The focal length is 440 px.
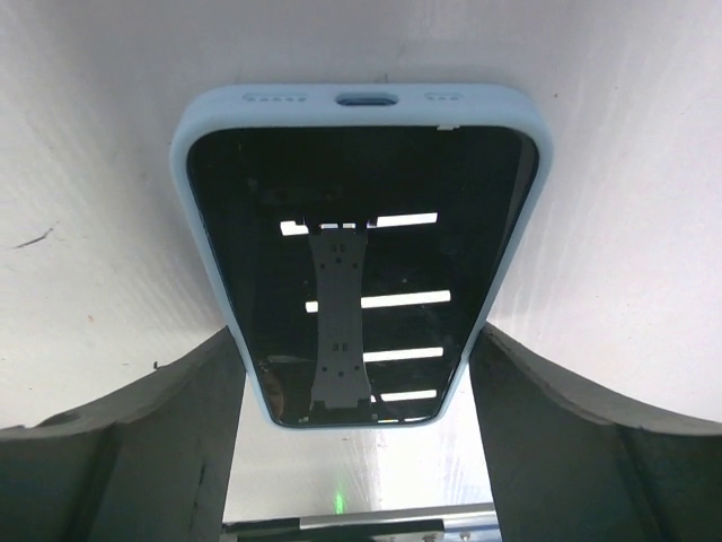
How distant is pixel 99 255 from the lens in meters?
0.118

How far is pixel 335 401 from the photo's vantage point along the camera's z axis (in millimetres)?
159

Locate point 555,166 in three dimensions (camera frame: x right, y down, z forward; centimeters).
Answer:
(4.5, -2.6, 10.1)

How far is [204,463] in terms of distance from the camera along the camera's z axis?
10.3 cm

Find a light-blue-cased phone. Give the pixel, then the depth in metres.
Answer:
(361, 248), 0.103 metres

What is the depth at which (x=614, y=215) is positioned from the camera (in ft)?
0.376

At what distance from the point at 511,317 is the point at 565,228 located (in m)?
0.042

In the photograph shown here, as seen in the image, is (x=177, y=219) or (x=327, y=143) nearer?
(x=327, y=143)

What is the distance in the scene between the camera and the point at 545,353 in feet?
0.562

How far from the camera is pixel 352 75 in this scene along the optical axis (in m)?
0.083

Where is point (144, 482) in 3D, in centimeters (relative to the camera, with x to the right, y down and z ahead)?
(-3.8, 3.6, 7.6)

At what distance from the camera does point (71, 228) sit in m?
0.110

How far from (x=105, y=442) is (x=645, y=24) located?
0.374 feet

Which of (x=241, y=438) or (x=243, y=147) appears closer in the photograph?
(x=243, y=147)

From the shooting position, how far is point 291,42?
78 mm

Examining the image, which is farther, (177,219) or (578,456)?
(177,219)

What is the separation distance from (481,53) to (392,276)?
2.08 inches

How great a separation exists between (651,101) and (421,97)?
0.050 m
